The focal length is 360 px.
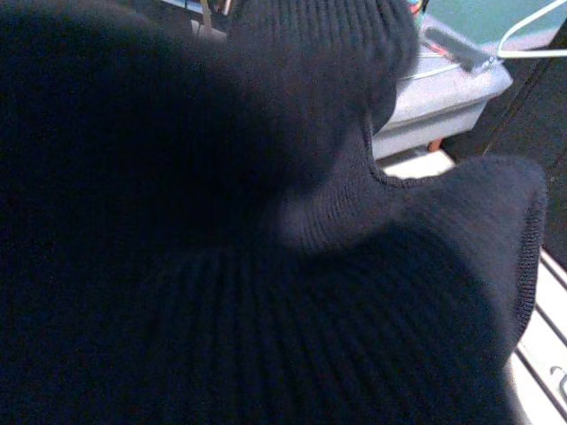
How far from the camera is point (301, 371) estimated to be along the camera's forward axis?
0.215ft

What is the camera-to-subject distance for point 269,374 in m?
0.060

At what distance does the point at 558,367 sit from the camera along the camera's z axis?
34.80 inches

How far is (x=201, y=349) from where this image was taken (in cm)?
6.2

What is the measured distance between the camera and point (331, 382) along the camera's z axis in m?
0.066
